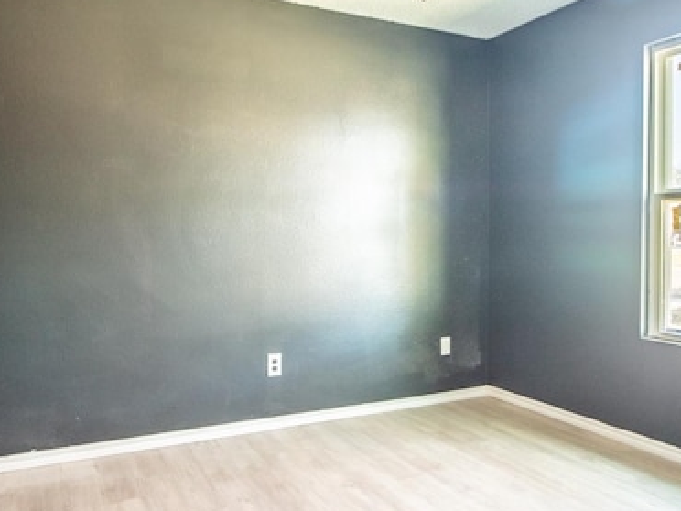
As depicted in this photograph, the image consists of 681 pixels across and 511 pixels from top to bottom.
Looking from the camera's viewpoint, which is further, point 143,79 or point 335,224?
point 335,224

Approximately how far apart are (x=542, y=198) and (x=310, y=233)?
5.04ft

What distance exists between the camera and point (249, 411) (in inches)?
124

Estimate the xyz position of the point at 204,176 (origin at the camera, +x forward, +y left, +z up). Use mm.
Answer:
(3026, 768, 442)

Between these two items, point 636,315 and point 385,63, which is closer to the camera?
point 636,315

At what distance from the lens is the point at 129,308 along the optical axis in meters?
2.86

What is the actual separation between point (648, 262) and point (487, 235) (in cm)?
118

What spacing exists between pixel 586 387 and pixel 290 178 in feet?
7.11

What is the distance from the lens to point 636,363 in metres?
2.95

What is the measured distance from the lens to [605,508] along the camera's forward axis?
226 cm

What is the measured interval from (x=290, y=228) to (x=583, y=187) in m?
1.78

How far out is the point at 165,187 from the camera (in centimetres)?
293

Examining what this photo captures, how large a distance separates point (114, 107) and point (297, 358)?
5.71 ft

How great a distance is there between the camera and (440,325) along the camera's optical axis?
3.76 meters

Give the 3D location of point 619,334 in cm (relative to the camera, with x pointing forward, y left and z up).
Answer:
(305, -157, -44)

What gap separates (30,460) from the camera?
2655 mm

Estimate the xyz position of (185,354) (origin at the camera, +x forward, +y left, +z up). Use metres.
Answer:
(2.99, 0.86, -0.55)

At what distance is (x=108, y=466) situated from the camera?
268cm

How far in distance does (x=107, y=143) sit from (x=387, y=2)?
1.83 m

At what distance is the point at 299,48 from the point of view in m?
3.27

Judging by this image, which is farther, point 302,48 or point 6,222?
point 302,48
